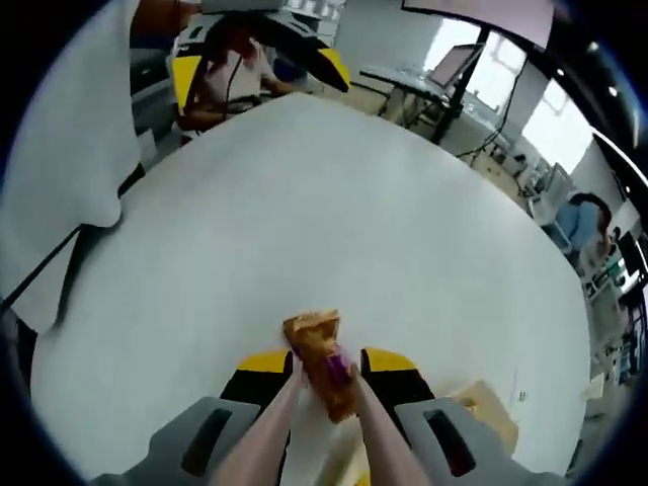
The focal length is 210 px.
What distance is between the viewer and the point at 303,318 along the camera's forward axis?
14.6 centimetres

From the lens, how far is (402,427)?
0.045m

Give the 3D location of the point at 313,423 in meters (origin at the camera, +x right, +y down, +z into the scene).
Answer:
(-0.010, 0.122, 0.115)

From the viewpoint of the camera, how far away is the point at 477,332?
17.8 cm

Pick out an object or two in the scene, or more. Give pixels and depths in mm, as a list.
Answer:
- snack [322, 367]: 124 mm

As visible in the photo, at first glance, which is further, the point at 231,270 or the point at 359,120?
the point at 359,120

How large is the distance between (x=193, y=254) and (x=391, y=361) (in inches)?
6.91

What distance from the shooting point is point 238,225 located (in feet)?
0.632

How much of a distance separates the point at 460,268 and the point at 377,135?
0.959 ft

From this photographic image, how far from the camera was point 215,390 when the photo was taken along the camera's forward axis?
113mm

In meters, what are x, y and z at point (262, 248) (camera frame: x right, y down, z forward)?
(-0.057, -0.002, 0.185)

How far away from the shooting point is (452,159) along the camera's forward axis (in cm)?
40.5

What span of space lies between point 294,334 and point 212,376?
0.233ft

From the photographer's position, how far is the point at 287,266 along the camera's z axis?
7.08 inches

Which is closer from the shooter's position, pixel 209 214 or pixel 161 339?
pixel 161 339

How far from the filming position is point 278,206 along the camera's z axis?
0.707ft

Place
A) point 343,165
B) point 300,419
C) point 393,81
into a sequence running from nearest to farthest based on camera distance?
1. point 300,419
2. point 343,165
3. point 393,81

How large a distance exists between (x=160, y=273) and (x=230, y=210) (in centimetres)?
9.5
